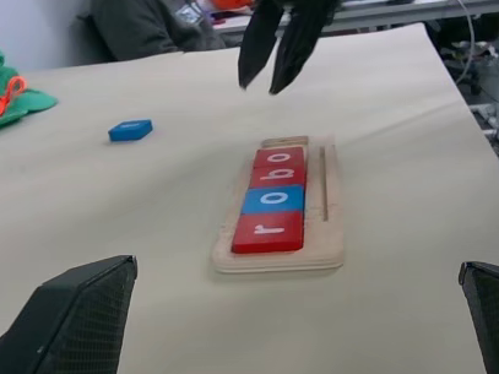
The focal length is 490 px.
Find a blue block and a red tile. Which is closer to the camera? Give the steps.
Blue block: pixel (287, 199), depth ~ 24.4 cm
Red tile: pixel (277, 231), depth ~ 21.8 cm
Compare the depths: 21.8 < 24.4
Answer: red tile
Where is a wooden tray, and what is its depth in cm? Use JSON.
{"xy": [323, 229], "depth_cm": 22.2}
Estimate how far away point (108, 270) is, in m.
0.086
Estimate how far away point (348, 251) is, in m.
0.216
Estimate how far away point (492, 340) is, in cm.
8.9
